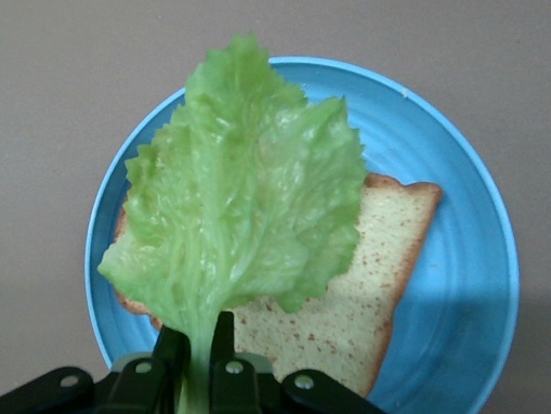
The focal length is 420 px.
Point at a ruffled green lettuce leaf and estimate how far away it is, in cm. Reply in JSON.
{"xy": [248, 206], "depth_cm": 13.4}
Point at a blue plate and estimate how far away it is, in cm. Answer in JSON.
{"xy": [464, 249], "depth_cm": 18.3}
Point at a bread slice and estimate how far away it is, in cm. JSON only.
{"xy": [367, 282], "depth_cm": 18.3}
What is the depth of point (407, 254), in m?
0.183
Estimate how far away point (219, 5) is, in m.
0.242
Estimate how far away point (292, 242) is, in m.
0.136
